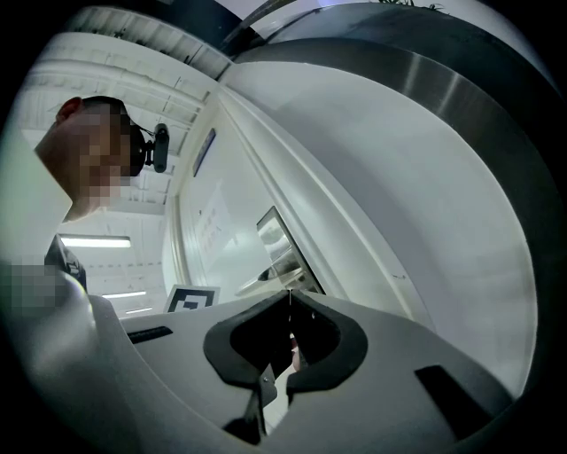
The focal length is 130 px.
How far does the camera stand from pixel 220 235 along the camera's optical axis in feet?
1.44

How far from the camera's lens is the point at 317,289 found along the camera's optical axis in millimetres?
215

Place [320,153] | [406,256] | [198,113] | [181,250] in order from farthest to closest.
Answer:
[198,113] → [181,250] → [320,153] → [406,256]

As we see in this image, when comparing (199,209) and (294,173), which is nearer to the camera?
(294,173)

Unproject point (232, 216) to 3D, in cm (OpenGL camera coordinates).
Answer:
(-15.9, 2.7, -39.6)

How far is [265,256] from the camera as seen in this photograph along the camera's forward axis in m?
0.30

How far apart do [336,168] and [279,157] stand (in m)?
0.11

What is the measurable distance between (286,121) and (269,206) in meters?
0.19

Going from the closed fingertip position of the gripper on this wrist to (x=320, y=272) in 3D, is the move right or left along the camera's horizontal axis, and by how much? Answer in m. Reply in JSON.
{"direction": "right", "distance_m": 0.062}

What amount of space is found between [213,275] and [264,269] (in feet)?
0.98

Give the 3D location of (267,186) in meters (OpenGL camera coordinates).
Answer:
(-0.035, 0.080, -0.268)

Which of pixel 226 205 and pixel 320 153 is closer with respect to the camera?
pixel 320 153

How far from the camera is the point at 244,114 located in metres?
0.33

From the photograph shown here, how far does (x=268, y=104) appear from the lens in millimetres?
288

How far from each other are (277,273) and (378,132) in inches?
10.73

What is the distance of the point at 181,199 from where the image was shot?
2.764 feet

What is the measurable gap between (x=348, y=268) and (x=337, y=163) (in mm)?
155

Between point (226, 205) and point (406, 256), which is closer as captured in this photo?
point (406, 256)

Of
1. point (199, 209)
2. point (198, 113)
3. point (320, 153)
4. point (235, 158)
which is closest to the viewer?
point (320, 153)

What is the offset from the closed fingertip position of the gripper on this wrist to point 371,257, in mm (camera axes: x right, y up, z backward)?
(106, 17, -27)

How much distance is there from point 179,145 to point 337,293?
5.611 feet

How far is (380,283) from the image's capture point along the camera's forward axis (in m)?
0.13

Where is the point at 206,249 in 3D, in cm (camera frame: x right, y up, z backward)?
(-32.3, -10.1, -50.9)

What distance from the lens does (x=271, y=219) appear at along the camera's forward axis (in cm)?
29.0

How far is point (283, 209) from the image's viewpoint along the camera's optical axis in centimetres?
23.8

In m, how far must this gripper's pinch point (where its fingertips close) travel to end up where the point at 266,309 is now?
0.04

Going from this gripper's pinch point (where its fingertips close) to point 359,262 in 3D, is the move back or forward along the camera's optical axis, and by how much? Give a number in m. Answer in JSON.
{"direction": "forward", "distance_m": 0.039}
